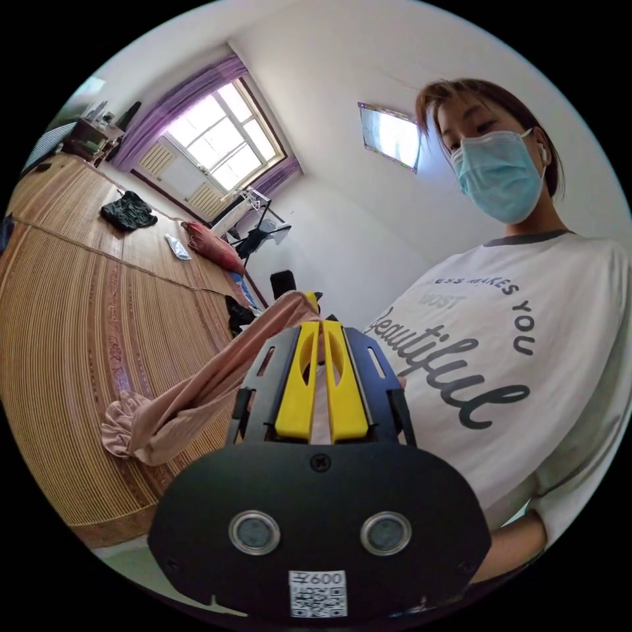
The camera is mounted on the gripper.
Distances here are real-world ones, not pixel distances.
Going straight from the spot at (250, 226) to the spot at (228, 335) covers 14.3 ft.
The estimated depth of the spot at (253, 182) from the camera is 14.5 ft.
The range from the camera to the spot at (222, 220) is 11.5 ft.
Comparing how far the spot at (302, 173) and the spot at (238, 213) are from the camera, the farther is the spot at (302, 173).
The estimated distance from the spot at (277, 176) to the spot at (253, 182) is 2.6 ft.
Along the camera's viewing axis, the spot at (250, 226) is 14.6 ft out.
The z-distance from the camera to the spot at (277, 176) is 15.3 ft.
